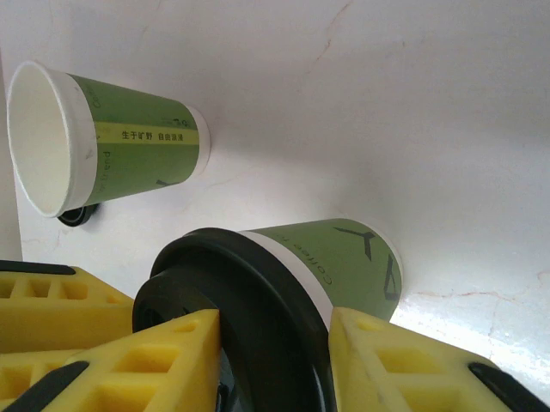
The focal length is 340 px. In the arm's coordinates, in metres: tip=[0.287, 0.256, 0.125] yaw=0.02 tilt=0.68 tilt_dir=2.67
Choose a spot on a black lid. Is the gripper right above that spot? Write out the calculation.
Black lid: at (212, 268)
Going straight down, the gripper lands at: (278, 326)
Gap right in the picture ≈ -0.023 m
Gap up in the picture ≈ 0.013 m
Picture right, in the arm's axes = (cos(yaw), sin(yaw)) = (cos(0.02), sin(0.02)) = (1.000, 0.020)
Picture up, in the arm's axes = (-sin(yaw), cos(yaw)) = (-0.020, 1.000)
Move = gap right × picture right + gap up × picture up = -0.023 × (1.000, 0.020) + 0.013 × (-0.020, 1.000) = (-0.023, 0.013) m
Goal = tip + move = (0.287, 0.256) + (-0.023, 0.013) = (0.264, 0.269) m
Length of the move = √((-0.023)² + 0.013²) = 0.026 m
Lined up (within 0.02 m)? 0.026 ≥ 0.02, so no
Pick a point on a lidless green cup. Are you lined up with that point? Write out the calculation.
Lidless green cup: at (92, 142)
Going straight down, the gripper lands at: (278, 326)
Gap right in the picture ≈ -0.135 m
Gap up in the picture ≈ 0.054 m
Picture right, in the arm's axes = (cos(yaw), sin(yaw)) = (cos(0.02), sin(0.02)) = (1.000, 0.020)
Picture up, in the arm's axes = (-sin(yaw), cos(yaw)) = (-0.020, 1.000)
Move = gap right × picture right + gap up × picture up = -0.135 × (1.000, 0.020) + 0.054 × (-0.020, 1.000) = (-0.136, 0.051) m
Goal = tip + move = (0.287, 0.256) + (-0.136, 0.051) = (0.151, 0.307) m
Length of the move = √((-0.136)² + 0.051²) = 0.145 m
Lined up (within 0.02 m)? 0.145 ≥ 0.02, so no
